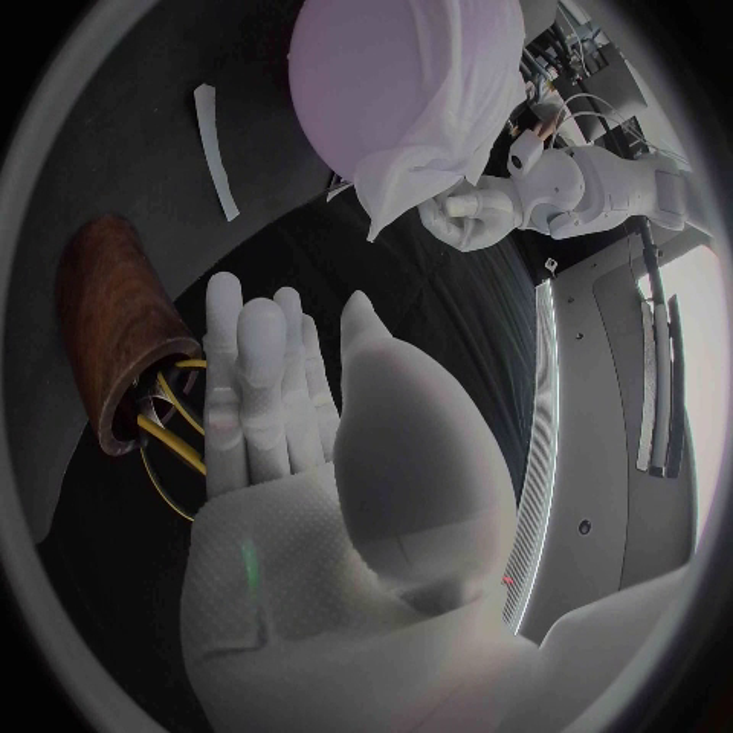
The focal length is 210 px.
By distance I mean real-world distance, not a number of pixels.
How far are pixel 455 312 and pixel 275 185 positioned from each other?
0.999 meters

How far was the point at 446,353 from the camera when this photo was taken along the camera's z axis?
0.900 m

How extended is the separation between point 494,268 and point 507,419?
968 millimetres

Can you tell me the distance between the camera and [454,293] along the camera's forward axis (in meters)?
1.025

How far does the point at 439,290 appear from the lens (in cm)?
96.6

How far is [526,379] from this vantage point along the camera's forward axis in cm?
128.7

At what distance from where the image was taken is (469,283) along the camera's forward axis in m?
1.129

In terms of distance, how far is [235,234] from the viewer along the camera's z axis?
0.658ft

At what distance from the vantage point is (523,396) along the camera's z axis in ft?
3.965

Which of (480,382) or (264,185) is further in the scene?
(480,382)

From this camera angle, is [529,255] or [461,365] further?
[529,255]

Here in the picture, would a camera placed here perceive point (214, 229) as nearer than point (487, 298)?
Yes

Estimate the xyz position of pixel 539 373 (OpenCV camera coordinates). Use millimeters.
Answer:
(1567, 56, 1397)

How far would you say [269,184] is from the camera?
0.187 metres

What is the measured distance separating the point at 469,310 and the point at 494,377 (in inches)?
13.61

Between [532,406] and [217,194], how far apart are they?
6.240 ft

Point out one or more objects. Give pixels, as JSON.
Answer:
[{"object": "brown wooden holder", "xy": [115, 344]}, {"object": "cut strip", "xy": [216, 150]}]

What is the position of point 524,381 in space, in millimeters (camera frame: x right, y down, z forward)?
(1241, 95, 1267)
